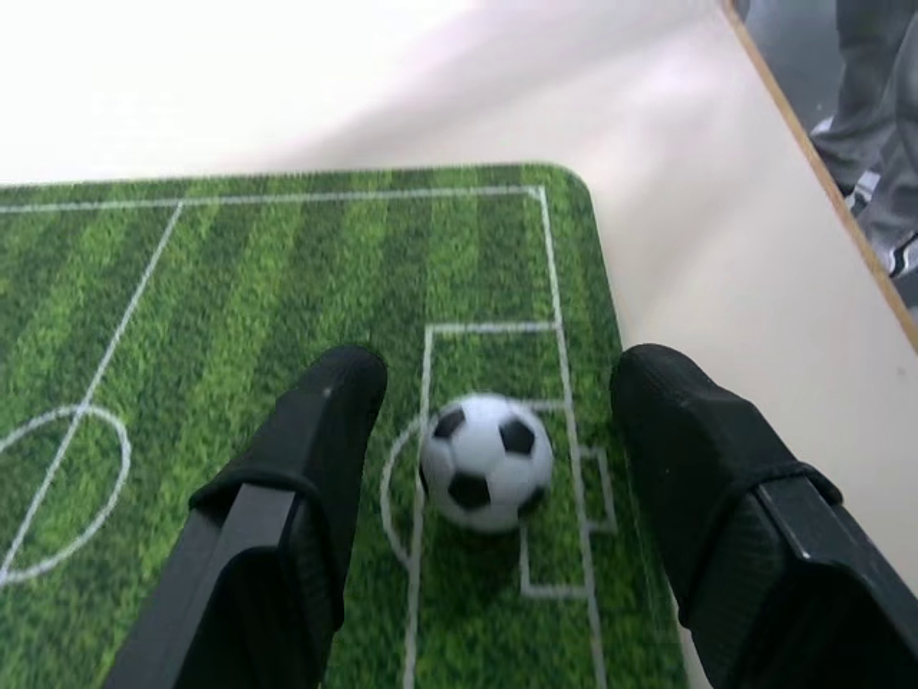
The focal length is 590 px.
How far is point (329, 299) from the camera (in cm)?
14.2
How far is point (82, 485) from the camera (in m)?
0.114
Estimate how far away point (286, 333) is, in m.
0.136
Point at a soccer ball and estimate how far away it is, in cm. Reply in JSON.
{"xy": [485, 448], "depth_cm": 9.3}
